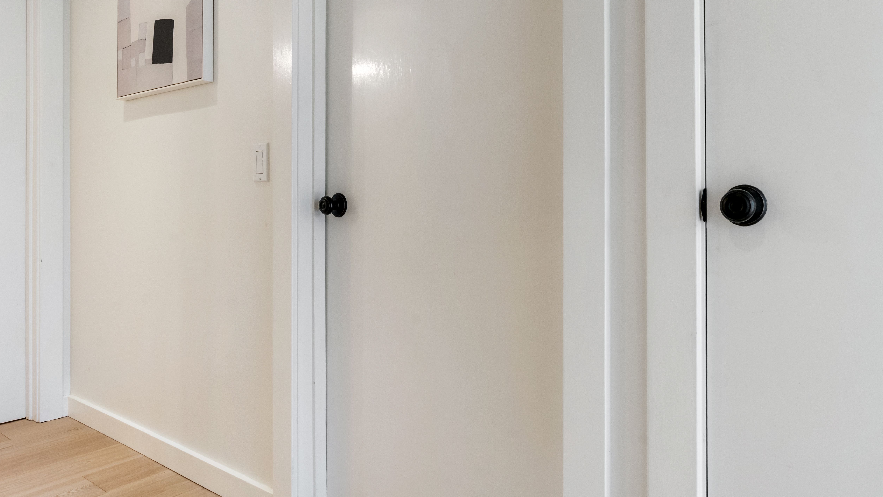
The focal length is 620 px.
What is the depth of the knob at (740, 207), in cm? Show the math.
Opposite edges: (719, 205), (766, 205)
Real size ≈ 7.7 cm
Size in the image = 766 - 719 = 47 px
Depth = focal length * real size / size in the image = 620 * 7.7 / 47 = 101.6 cm
